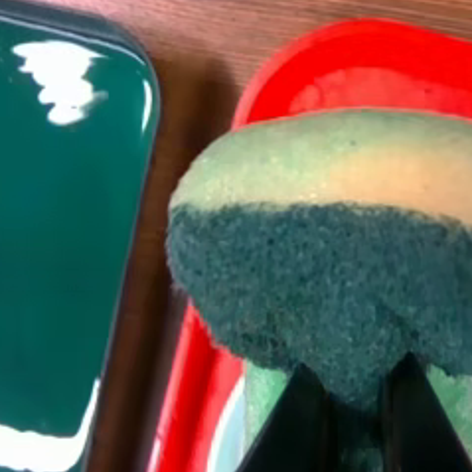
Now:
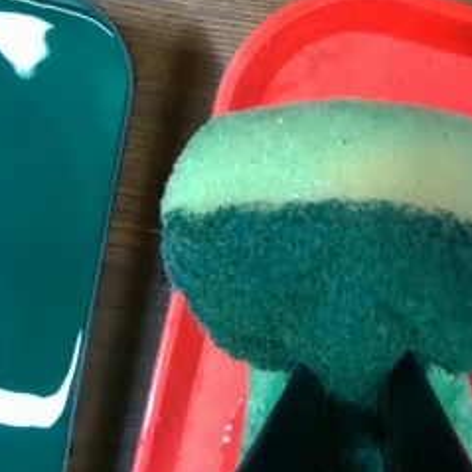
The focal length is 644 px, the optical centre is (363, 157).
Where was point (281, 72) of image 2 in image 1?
[293, 100]
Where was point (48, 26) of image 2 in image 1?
[91, 57]
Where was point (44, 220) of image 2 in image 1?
[81, 229]
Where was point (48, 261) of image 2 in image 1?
[83, 267]
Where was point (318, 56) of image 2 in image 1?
[327, 86]
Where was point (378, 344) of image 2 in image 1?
moved
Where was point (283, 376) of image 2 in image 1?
on the gripper
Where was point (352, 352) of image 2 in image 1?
moved
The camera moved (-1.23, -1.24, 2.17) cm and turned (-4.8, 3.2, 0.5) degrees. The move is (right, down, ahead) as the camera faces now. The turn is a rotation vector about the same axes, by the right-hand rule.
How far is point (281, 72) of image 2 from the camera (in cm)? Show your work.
Match in image 1: (293, 100)
Lens distortion: small
Corrected for the turn = (293, 100) rotated by (4.8, -3.2, -0.5) degrees = (255, 45)
Parallax in y = 45 - 72 = -27 px
Pixels from centre = 45 - 157 = -112 px
Depth = (focal length * move down - pixels from centre * move ahead) / parallax = (644 * (-1.24) - (-112) * 2.17) / (-27) = (-798.56 - (-243.04)) / (-27) = -555.52 / (-27) = 20.6 cm
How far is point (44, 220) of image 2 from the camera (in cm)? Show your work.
Match in image 1: (81, 229)
Lens distortion: small
Corrected for the turn = (81, 229) rotated by (4.8, -3.2, -0.5) degrees = (39, 179)
Parallax in y = 179 - 220 = -41 px
Pixels from centre = 179 - 157 = 22 px
Depth = (focal length * move down - pixels from centre * move ahead) / parallax = (644 * (-1.24) - 22 * 2.17) / (-41) = (-798.56 - 47.74) / (-41) = -846.3 / (-41) = 20.6 cm
